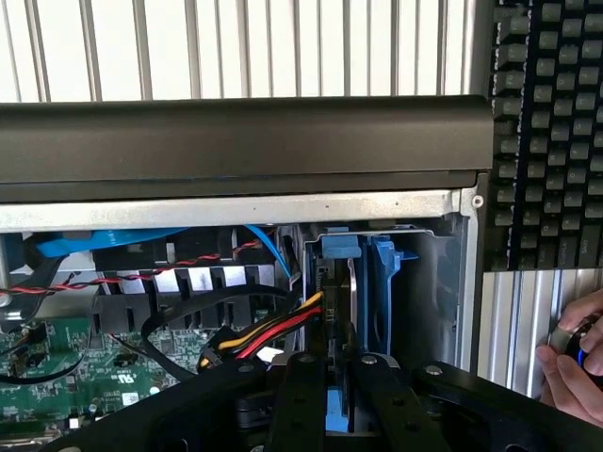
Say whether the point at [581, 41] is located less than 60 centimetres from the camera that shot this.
Yes
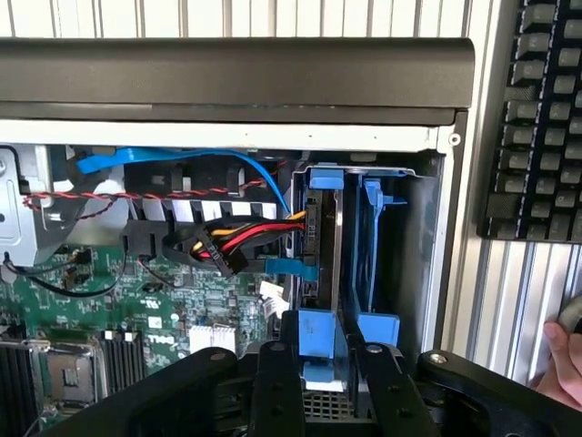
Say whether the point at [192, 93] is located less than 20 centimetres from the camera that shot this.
Yes
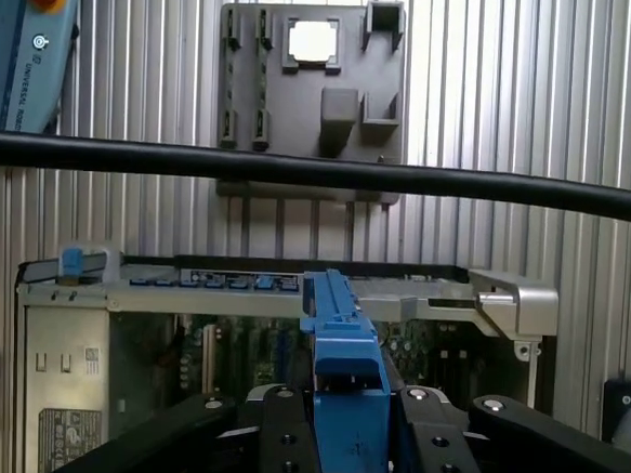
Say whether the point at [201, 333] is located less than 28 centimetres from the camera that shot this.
No
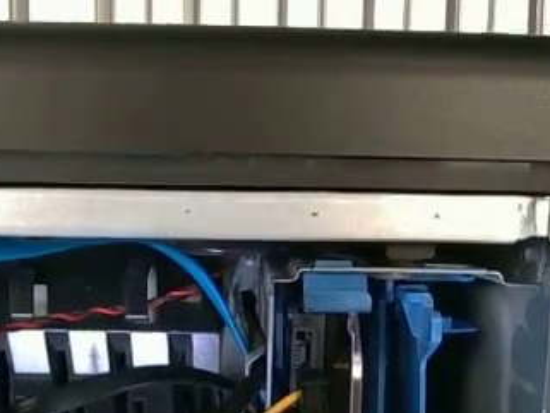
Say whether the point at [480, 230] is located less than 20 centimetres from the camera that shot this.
Yes
